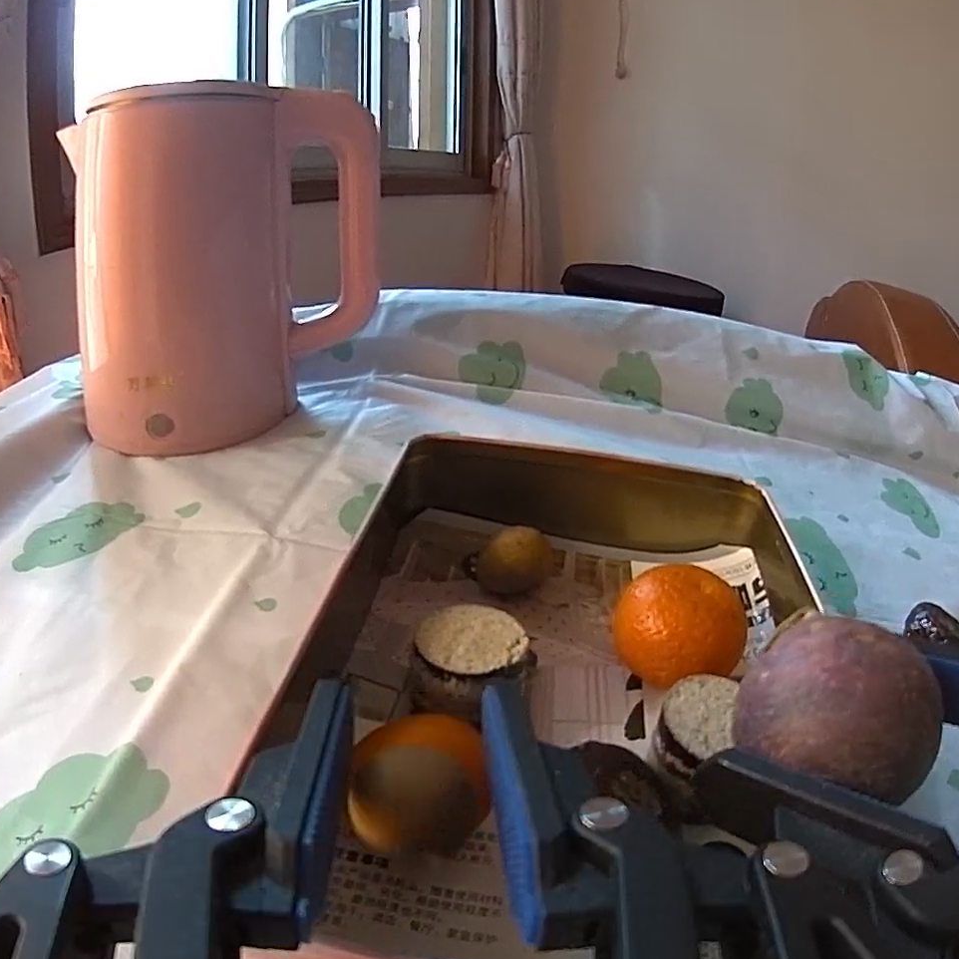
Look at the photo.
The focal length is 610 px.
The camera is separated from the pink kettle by 29.8 centimeters.
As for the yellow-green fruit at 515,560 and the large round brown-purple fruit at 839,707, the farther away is the yellow-green fruit.
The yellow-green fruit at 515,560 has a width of 3.0 centimeters.
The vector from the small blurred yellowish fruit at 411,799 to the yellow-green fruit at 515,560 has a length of 10.8 centimeters.
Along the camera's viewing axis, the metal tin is 24.4 centimeters out.
